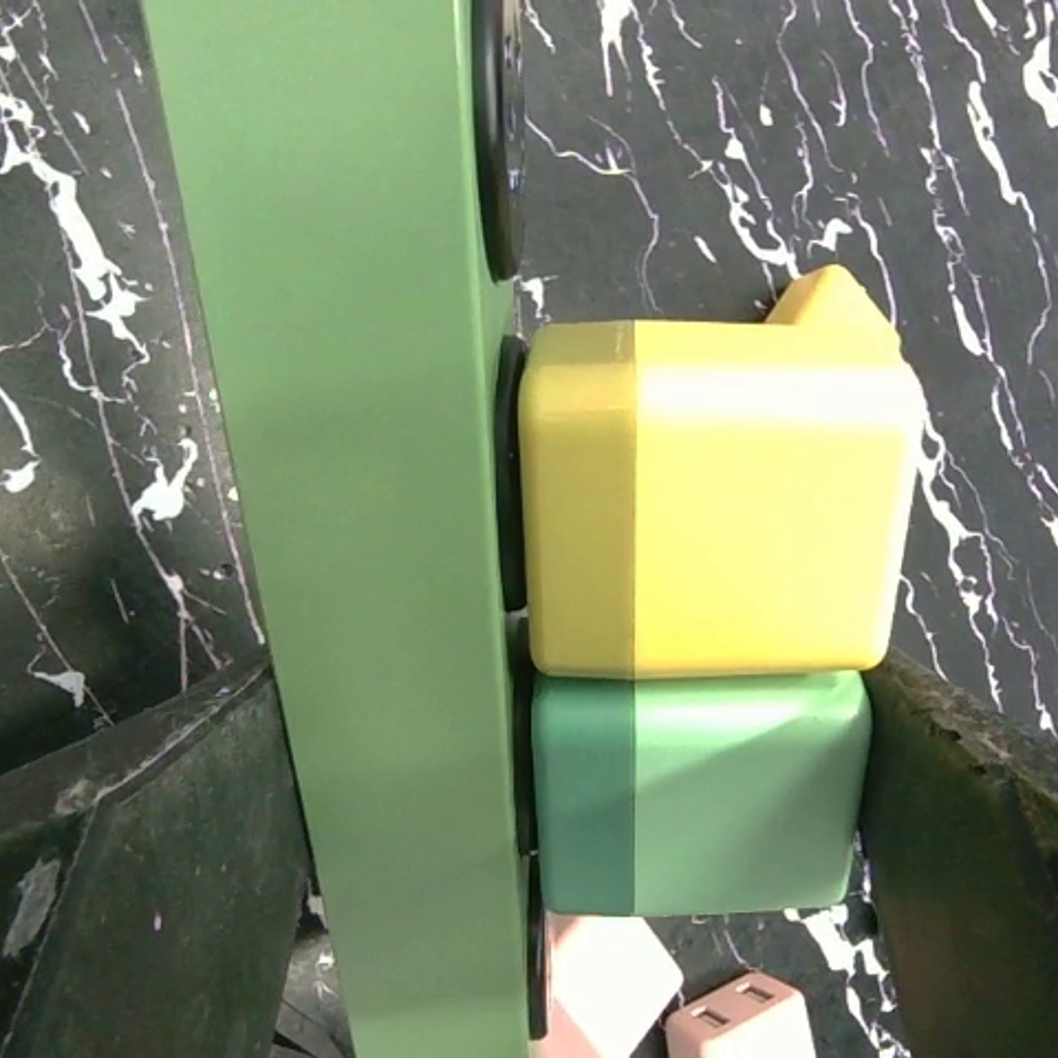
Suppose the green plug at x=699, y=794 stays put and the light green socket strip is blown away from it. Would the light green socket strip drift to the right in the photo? no
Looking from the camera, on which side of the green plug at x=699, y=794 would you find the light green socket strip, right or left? left
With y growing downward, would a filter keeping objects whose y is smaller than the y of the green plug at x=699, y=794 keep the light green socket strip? yes
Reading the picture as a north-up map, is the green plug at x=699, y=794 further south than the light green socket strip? yes
